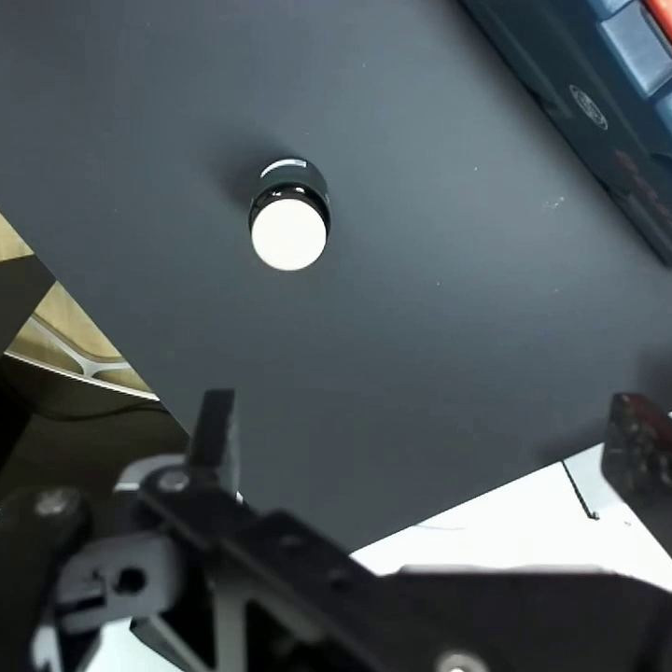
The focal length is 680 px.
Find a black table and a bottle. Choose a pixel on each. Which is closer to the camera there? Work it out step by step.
Black table: pixel (442, 356), depth ≈ 68.5 cm
Bottle: pixel (292, 183), depth ≈ 52.2 cm
Comparison: 52.2 < 68.5
Answer: bottle
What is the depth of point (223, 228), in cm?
62.4
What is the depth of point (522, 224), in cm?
62.0
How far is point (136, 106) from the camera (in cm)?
57.4
